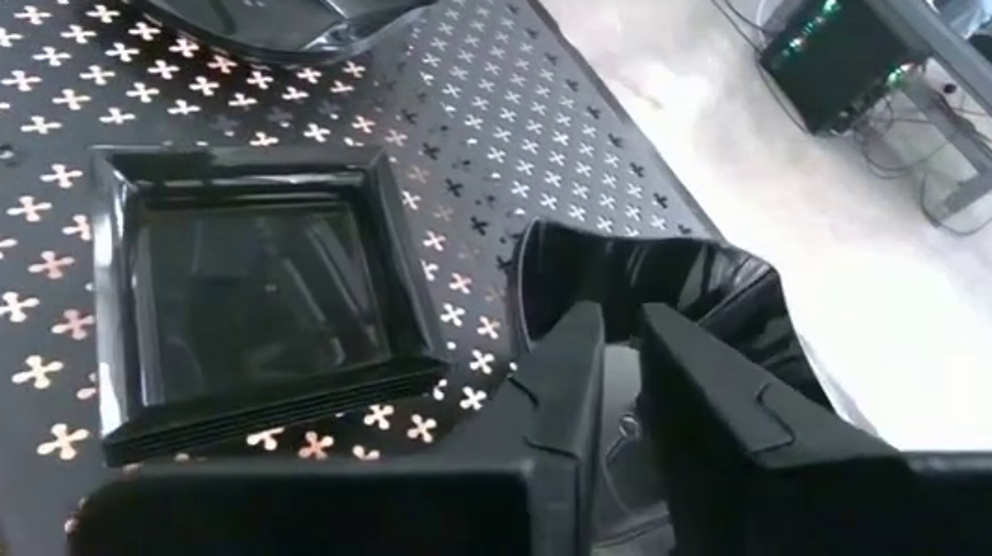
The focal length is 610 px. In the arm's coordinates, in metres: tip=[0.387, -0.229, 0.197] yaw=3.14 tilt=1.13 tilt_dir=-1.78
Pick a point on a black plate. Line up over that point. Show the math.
Black plate: at (226, 212)
Spot straight below the gripper: (506, 467)
Error right in the picture ≈ -0.083 m
Error up in the picture ≈ 0.046 m
Picture right, in the arm's axes = (cos(yaw), sin(yaw)) = (cos(3.14), sin(3.14)) = (-1.000, 0.002)
Picture up, in the arm's axes = (-sin(yaw), cos(yaw)) = (-0.002, -1.000)
Move = error right × picture right + error up × picture up = -0.083 × (-1.000, 0.002) + 0.046 × (-0.002, -1.000) = (0.083, -0.046) m
New position = tip + move = (0.387, -0.229) + (0.083, -0.046) = (0.470, -0.275) m
Distance to move = √(0.083² + (-0.046)²) = 0.095 m
Lined up already (within 0.02 m)? 0.095 ≥ 0.02, so no
